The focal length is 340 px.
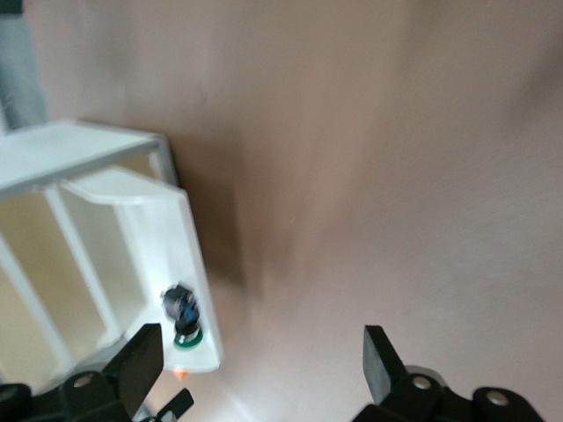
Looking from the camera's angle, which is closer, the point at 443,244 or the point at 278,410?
the point at 443,244

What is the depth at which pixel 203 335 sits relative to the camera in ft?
1.45

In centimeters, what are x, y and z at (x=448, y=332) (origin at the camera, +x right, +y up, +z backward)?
(14.6, -10.6, -30.3)

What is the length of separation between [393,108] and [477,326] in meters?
0.19

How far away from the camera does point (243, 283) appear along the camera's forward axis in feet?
1.65

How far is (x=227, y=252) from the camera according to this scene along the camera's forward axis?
19.58 inches

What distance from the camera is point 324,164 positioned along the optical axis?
322 mm

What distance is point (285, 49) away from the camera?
300 mm

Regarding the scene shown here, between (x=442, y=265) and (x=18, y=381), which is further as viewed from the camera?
(x=18, y=381)

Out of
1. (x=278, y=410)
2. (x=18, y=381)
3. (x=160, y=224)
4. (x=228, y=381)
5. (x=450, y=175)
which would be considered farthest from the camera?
(x=228, y=381)

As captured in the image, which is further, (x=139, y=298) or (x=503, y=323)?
(x=139, y=298)

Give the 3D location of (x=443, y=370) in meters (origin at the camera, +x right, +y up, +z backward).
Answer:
(0.152, -0.148, -0.321)

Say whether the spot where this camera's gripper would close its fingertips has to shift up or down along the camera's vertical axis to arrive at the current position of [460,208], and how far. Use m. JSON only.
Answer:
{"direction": "up", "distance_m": 0.067}

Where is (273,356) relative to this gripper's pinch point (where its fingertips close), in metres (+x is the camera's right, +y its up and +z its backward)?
(-0.007, -0.157, -0.362)

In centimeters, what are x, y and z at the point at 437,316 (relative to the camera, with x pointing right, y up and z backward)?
(13.7, -9.2, -30.4)

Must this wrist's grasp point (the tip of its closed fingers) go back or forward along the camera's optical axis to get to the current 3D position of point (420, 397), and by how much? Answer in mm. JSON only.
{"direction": "back", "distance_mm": 67}

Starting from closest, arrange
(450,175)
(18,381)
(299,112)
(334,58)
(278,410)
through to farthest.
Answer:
(450,175), (334,58), (299,112), (18,381), (278,410)

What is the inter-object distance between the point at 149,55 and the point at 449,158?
0.39m

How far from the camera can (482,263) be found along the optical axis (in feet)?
0.85

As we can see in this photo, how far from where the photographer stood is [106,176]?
39.7 centimetres

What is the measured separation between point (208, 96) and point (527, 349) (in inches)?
15.32

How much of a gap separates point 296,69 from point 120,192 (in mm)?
218

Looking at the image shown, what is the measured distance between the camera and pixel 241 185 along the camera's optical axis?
1.359 feet

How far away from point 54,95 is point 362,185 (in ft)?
2.32

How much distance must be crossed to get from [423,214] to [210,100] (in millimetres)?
265

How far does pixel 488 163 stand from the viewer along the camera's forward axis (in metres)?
0.23

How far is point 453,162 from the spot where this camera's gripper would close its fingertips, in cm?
18.4
